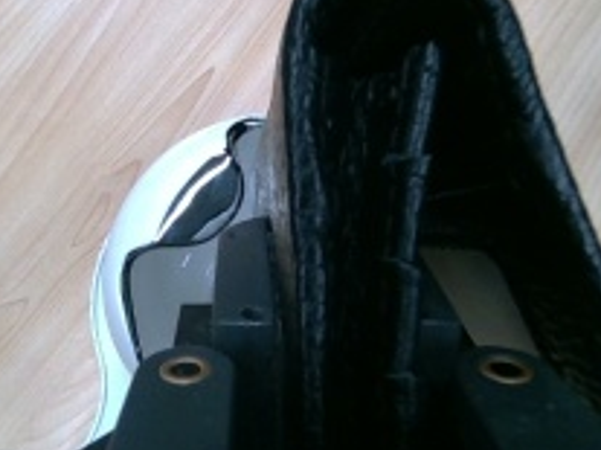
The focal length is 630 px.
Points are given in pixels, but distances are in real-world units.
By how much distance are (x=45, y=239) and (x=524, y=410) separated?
318 mm

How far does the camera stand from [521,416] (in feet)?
0.223

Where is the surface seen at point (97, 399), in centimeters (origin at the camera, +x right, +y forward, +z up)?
(-10.5, 31.4, -9.0)

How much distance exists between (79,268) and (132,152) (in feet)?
0.238

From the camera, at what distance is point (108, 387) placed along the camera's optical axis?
306mm

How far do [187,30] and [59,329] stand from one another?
191mm

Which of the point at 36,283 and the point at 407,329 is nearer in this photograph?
the point at 407,329

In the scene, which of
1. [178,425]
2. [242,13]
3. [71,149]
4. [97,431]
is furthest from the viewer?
[242,13]

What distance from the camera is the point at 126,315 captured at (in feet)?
0.727

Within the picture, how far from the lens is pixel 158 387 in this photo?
0.235 feet

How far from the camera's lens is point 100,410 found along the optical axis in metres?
0.305

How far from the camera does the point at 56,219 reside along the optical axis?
0.344 m

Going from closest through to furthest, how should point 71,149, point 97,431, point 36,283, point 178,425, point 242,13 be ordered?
point 178,425, point 97,431, point 36,283, point 71,149, point 242,13

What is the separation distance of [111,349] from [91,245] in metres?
0.062

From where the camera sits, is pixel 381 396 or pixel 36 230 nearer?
pixel 381 396

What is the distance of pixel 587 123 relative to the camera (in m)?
0.359

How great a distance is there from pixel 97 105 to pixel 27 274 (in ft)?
0.348

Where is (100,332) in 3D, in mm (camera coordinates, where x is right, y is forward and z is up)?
(-104, 317, -56)

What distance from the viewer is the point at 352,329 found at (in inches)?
3.21

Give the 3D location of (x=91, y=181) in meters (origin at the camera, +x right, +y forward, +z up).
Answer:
(-0.119, 0.350, 0.025)

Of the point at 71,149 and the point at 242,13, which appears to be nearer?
the point at 71,149

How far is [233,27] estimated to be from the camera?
0.379m

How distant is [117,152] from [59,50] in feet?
0.262
